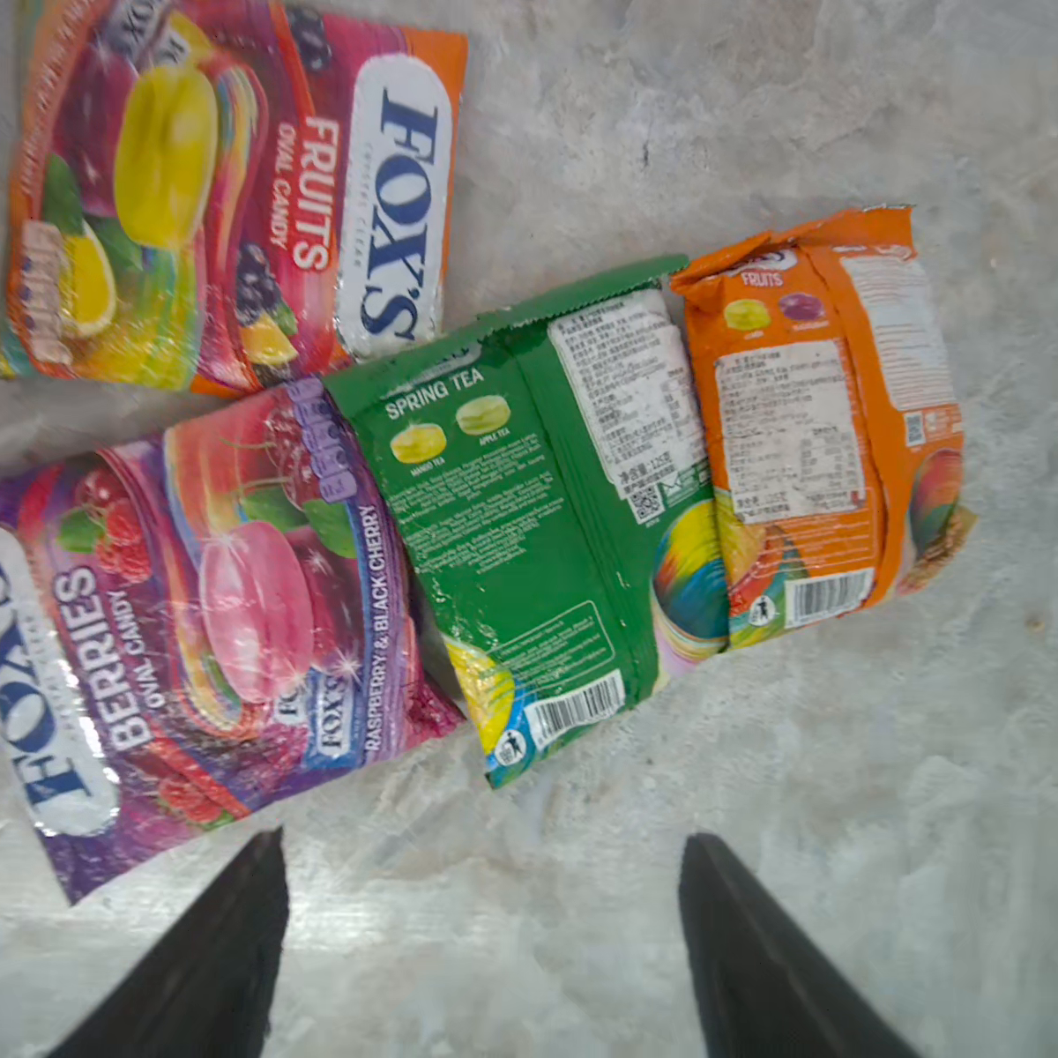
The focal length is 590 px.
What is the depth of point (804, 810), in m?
0.26
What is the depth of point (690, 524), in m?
0.22
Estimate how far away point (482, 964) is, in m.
0.23
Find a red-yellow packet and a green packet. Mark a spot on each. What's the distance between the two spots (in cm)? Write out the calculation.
Red-yellow packet: pixel (815, 336), depth ≈ 21.9 cm
Green packet: pixel (526, 428), depth ≈ 20.6 cm
Gap in the image plane ≈ 11.4 cm
Depth gap = 21.9 - 20.6 = 1.3 cm
Distance = √(gap in the image plane² + depth gap²) = √(11.4² + 1.3²) = 11.5 cm
